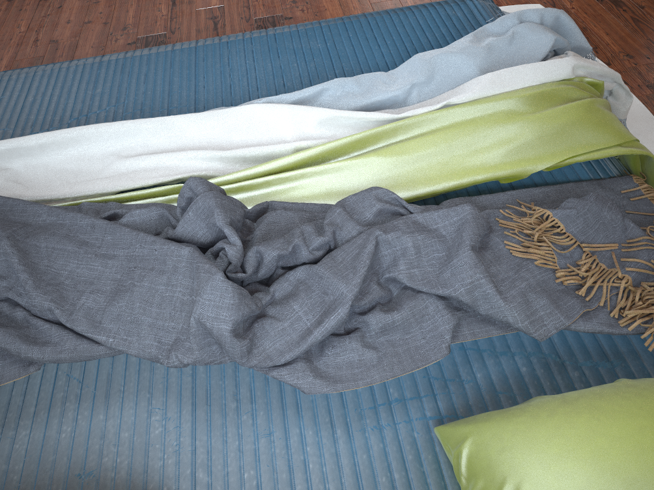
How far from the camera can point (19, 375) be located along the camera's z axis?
1.03 metres

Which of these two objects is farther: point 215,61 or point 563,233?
point 215,61

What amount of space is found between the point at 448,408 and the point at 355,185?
1.63 ft

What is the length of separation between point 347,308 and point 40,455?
23.1 inches

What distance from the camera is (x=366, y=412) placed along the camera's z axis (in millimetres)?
1051

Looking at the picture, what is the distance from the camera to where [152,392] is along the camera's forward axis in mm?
1109

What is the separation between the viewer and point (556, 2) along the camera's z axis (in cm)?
234

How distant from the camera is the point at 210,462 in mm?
1026

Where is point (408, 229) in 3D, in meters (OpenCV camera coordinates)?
(0.16, -0.03, 1.10)

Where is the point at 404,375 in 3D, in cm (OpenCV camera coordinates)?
(14, 23, 108)

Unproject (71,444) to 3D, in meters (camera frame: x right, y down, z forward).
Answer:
(-0.44, 0.34, 1.06)

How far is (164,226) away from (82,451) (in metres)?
0.42

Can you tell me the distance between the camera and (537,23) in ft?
5.18

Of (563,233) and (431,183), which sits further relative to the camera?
(431,183)

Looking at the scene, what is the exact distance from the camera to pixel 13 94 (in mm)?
1726

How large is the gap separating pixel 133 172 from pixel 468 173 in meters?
0.81

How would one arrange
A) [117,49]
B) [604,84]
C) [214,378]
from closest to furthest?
[214,378]
[604,84]
[117,49]

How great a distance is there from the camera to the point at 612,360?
1.07 metres

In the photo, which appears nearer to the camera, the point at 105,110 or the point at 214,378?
the point at 214,378

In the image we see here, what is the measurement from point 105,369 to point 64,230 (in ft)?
0.96

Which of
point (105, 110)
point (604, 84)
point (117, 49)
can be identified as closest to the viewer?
point (604, 84)

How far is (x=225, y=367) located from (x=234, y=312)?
0.21 meters

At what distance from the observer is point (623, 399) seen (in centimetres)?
88
